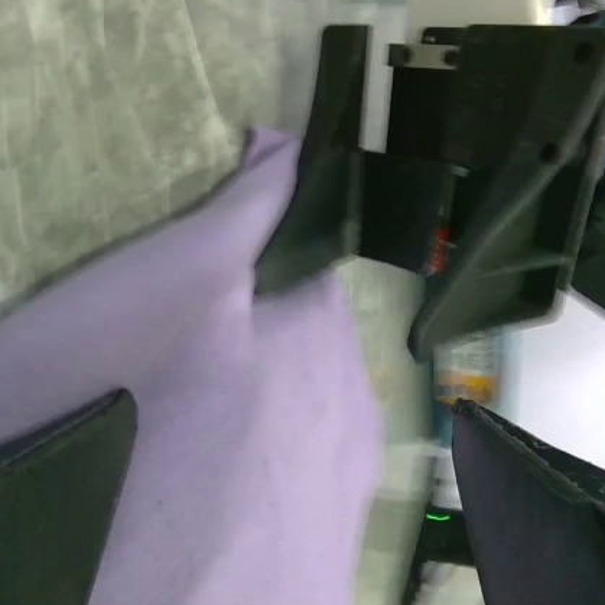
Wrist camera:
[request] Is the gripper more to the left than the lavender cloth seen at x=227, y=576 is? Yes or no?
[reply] No
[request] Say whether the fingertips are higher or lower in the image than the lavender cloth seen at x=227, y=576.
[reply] Higher
